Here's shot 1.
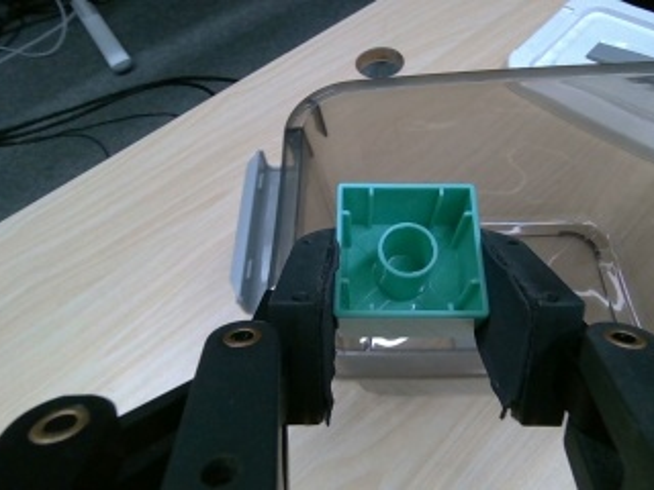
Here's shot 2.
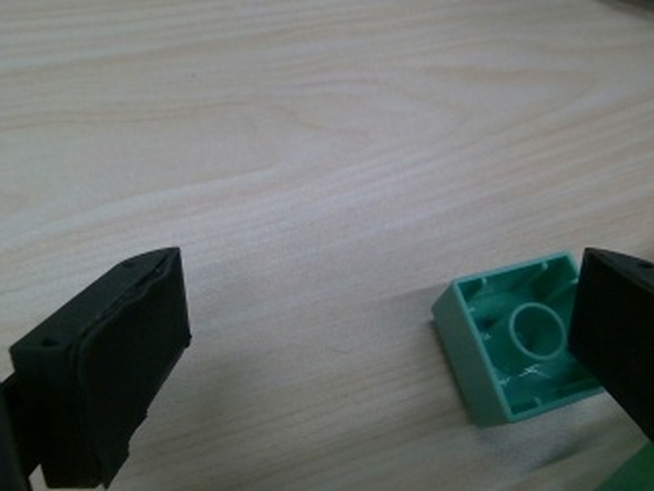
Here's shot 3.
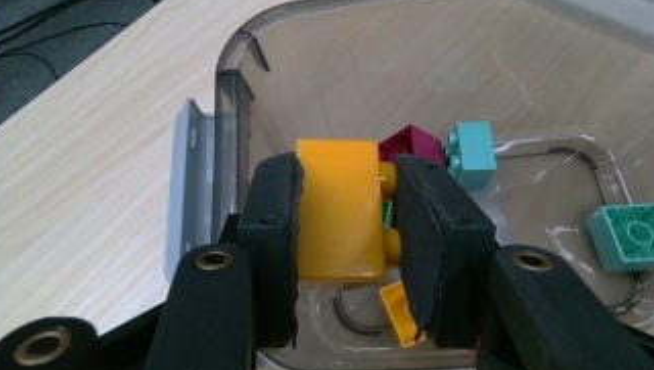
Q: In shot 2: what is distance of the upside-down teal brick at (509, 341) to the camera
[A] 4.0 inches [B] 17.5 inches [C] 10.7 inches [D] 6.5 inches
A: [A] 4.0 inches
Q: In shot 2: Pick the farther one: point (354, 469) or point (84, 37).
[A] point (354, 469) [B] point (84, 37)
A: [B] point (84, 37)
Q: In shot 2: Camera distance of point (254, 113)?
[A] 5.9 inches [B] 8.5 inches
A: [A] 5.9 inches
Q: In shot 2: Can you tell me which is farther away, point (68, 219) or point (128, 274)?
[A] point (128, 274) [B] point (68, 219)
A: [B] point (68, 219)
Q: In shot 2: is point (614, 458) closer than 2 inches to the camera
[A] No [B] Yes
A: [A] No
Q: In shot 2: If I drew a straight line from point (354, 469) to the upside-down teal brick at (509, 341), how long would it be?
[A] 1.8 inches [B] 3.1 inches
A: [A] 1.8 inches
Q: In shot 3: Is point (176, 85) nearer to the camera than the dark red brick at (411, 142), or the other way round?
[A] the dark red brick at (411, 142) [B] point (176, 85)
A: [A] the dark red brick at (411, 142)
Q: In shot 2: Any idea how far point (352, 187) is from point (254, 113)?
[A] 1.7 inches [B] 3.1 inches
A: [A] 1.7 inches
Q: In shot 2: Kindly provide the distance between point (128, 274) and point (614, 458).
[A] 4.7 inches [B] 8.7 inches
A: [A] 4.7 inches
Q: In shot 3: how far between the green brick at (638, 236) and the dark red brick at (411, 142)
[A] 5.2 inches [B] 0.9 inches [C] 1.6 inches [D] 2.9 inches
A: [A] 5.2 inches
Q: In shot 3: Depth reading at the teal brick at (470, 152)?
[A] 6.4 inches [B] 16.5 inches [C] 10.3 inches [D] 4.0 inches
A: [C] 10.3 inches
